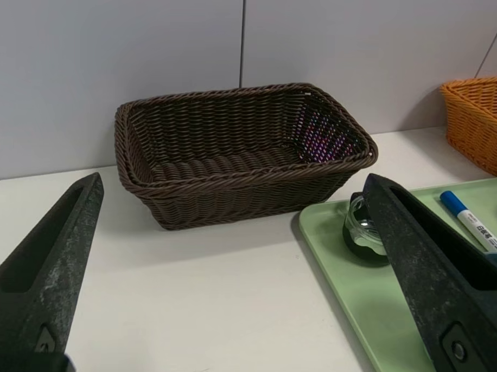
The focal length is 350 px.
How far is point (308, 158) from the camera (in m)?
0.520
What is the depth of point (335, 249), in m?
0.405
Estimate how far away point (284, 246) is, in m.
0.414
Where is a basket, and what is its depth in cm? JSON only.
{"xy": [235, 155], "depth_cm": 54.8}
